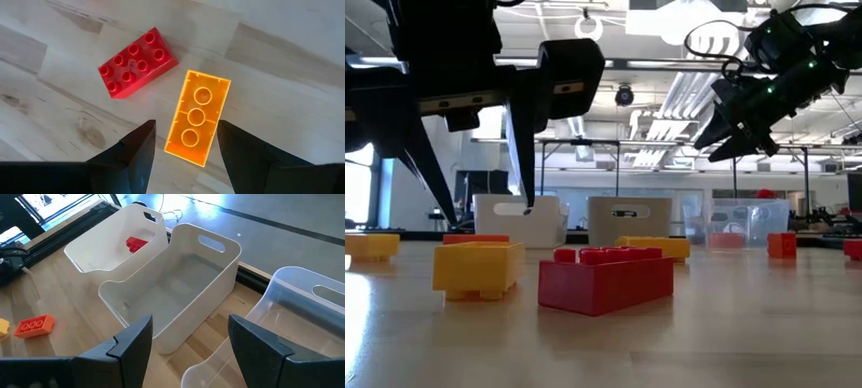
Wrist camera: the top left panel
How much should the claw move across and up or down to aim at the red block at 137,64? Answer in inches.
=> 1.6 in to the left / 1.3 in up
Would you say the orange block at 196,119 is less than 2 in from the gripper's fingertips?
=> yes
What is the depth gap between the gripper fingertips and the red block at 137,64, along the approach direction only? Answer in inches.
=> 1.8 in
